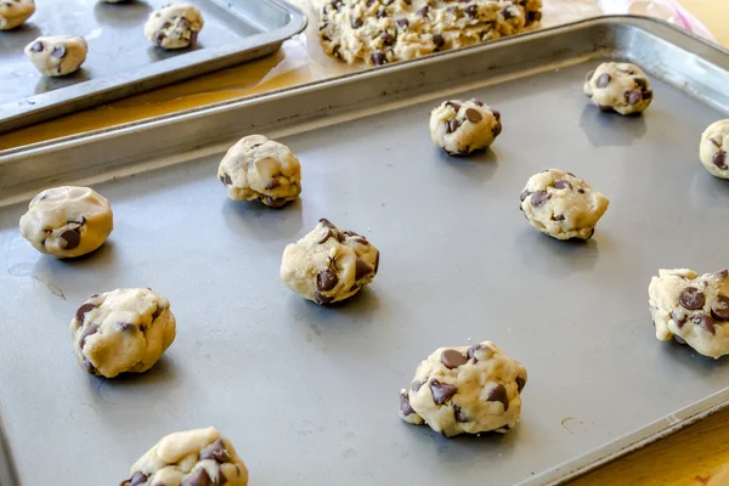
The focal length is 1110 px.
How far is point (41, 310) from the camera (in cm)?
41.6
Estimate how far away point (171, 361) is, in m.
0.40
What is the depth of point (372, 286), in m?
0.44
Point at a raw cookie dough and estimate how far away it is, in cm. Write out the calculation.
Pixel: (465, 390)
Opposite edges: (400, 401), (525, 382)
Size in pixels = √((525 − 400)² + (401 − 382)²) = 126 px
True size ≈ 4.2 cm
Distance from the camera = focal length × true size / size in pixels = 1110 × 4.2 / 126 = 37.0 cm
